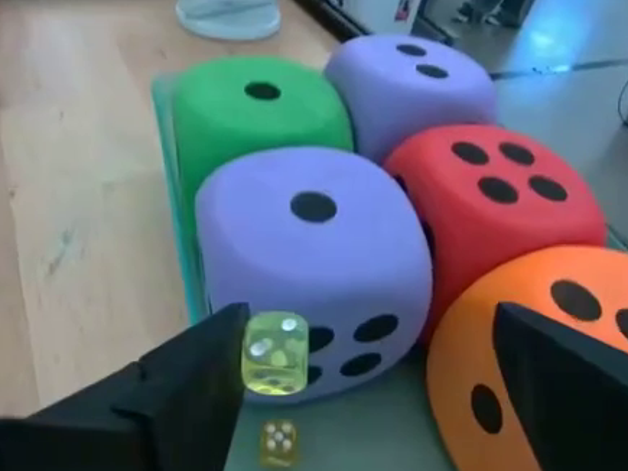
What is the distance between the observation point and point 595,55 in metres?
2.758

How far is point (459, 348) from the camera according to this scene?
173mm

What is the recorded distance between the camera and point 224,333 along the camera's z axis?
0.289 ft

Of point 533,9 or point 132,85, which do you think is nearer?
point 132,85

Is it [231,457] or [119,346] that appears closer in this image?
[231,457]

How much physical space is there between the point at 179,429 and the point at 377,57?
22.0 cm

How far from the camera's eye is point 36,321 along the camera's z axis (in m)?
0.216

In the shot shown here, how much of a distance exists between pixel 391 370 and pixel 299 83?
0.148 meters

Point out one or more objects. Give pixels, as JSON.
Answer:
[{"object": "tiny yellow see-through die", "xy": [276, 351]}]

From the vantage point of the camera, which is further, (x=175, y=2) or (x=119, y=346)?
(x=175, y=2)

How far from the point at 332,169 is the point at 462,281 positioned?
0.223ft

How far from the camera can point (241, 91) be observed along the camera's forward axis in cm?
22.5

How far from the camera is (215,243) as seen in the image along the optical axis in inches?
6.36

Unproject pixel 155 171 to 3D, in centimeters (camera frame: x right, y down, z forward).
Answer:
(-10.1, -4.1, 30.1)

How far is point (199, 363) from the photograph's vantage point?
0.075 meters

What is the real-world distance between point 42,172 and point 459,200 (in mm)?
244

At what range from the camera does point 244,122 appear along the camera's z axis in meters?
0.206

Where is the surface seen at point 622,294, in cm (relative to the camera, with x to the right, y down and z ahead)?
(10.6, 2.0, 15.6)
